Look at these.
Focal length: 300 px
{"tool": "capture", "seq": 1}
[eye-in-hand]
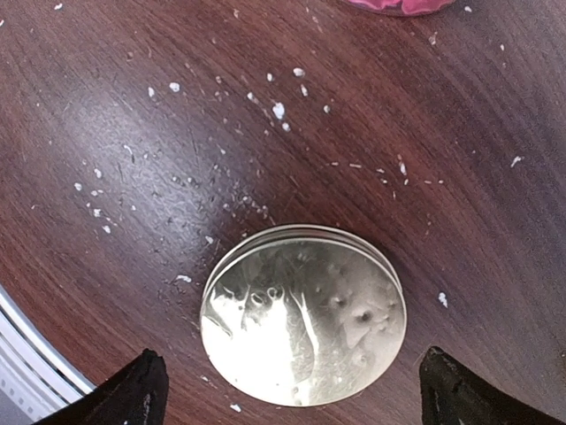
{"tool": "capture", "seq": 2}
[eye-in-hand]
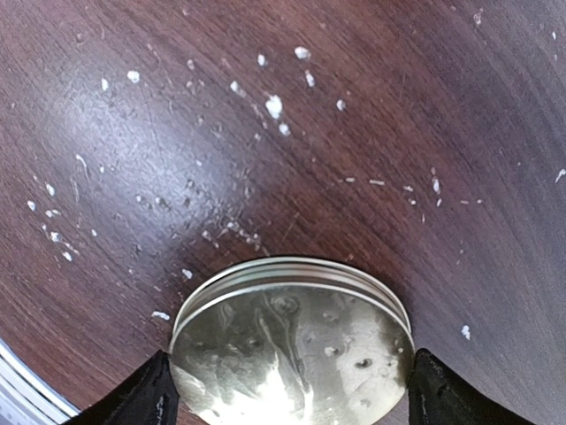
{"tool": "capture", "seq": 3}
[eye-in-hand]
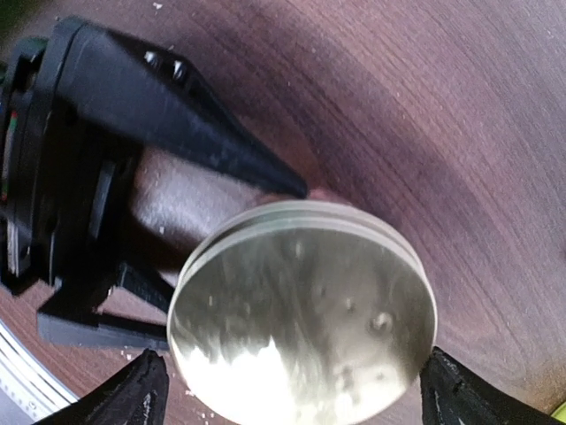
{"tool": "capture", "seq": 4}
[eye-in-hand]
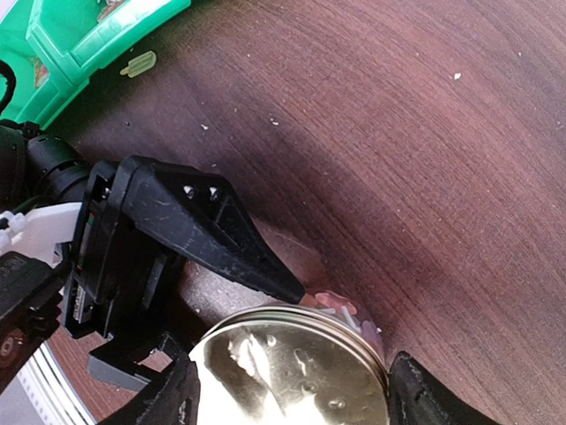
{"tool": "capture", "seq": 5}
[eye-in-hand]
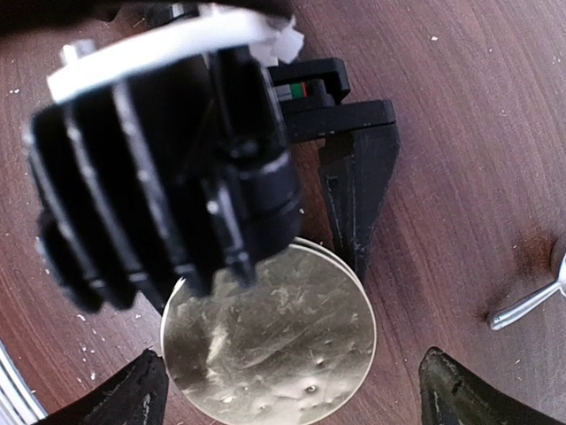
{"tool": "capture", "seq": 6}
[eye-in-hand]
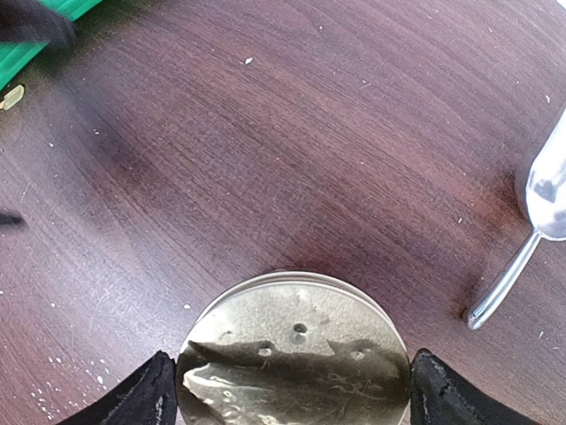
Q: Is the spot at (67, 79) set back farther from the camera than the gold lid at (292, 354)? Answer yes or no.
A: yes
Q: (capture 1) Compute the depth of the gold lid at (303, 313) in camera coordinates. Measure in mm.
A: About 105 mm.
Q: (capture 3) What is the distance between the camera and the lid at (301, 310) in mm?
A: 77 mm or so.
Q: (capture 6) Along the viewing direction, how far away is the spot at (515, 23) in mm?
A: It's about 169 mm away.
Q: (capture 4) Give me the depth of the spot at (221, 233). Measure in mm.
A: It's 112 mm away.
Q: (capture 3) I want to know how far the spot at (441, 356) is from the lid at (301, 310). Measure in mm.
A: Roughly 51 mm.
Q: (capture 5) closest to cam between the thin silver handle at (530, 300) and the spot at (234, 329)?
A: The spot at (234, 329), it seems.
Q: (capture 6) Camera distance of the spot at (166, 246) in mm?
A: 160 mm, roughly.
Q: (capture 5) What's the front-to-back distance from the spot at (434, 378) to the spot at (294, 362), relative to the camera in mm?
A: 23 mm farther.
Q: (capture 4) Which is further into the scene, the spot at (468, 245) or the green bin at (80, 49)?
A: The green bin at (80, 49) lies farther out.
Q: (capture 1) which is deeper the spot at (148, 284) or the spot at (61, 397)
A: The spot at (61, 397) is the farther one.
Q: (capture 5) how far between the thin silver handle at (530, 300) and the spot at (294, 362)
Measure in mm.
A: ~185 mm
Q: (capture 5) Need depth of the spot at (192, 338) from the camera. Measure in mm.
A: About 101 mm.
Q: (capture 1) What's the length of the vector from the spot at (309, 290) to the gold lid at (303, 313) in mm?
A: Around 10 mm.
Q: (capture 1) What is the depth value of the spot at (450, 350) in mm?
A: That's 124 mm.
